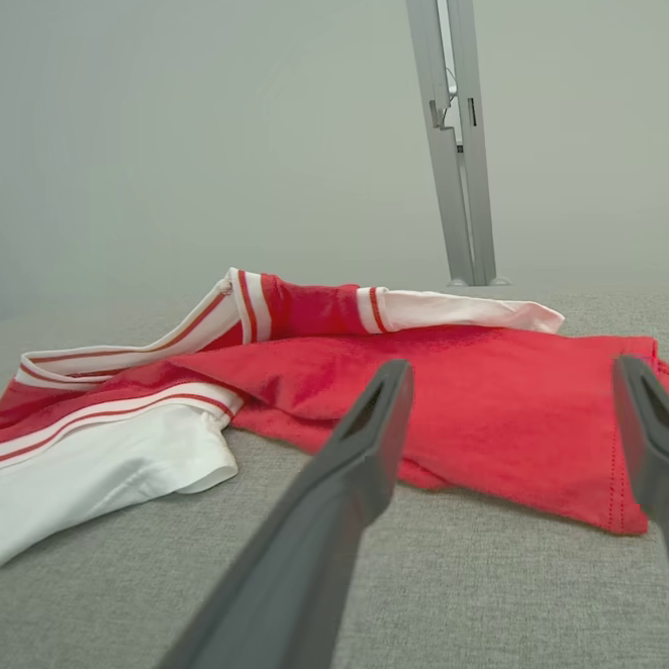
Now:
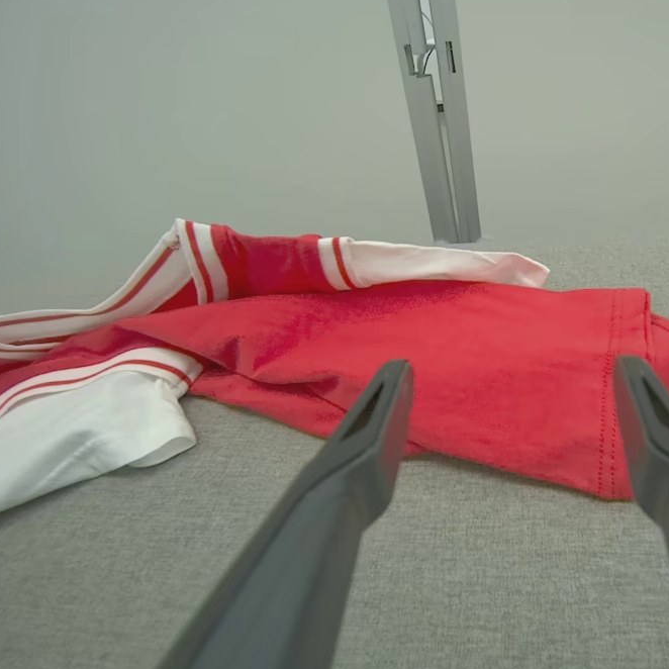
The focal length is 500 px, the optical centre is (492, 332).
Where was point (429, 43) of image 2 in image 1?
[451, 92]
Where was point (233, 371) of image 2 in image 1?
[274, 406]
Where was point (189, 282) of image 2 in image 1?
[237, 324]
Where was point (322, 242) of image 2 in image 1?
[361, 291]
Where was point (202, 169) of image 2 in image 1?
[234, 209]
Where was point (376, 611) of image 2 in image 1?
[405, 632]
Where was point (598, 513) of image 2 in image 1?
[609, 547]
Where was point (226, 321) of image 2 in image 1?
[269, 361]
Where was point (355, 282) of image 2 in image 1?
[387, 327]
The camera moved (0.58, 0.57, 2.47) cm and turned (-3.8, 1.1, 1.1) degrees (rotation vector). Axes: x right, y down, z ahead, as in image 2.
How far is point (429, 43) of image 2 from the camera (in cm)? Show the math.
Match in image 1: (451, 92)
Lens distortion: small
Corrected for the turn = (451, 92) rotated by (3.8, -1.1, -1.1) degrees = (435, 50)
Parallax in y = 50 - 43 = 7 px, too small to triangulate
Depth ~ 62.2 cm
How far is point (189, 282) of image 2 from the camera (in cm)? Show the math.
Match in image 1: (237, 324)
Lens distortion: small
Corrected for the turn = (237, 324) rotated by (3.8, -1.1, -1.1) degrees = (224, 296)
Parallax in x = 224 - 189 = 35 px
Pixels from centre = 224 - 492 = -268 px
Depth = (focal length * move right - pixels from centre * move ahead) / parallax = (500 * 0.58 - (-268) * 2.47) / 35 = (290 - (-661.96)) / 35 = 951.96 / 35 = 27.2 cm
